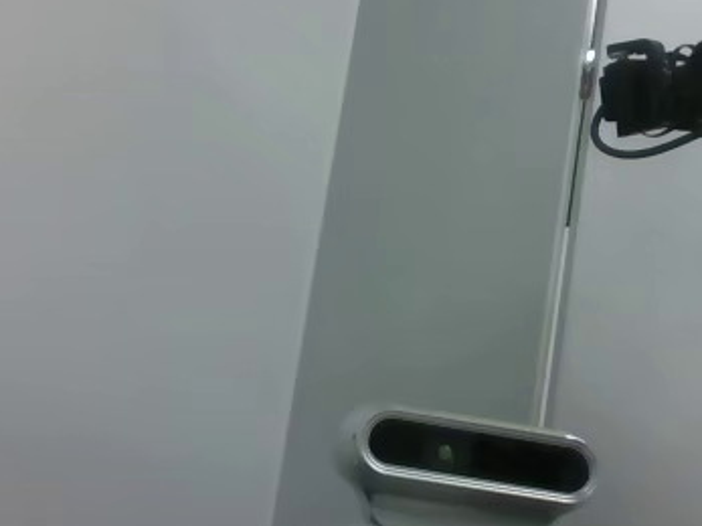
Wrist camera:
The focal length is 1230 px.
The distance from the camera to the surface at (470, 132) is 143.2 cm.
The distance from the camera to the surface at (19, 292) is 83.3 cm.
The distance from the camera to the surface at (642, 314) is 133.9 cm.
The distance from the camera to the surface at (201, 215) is 85.9 cm.
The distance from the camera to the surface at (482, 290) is 137.3 cm.
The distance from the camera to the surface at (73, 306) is 83.5 cm.
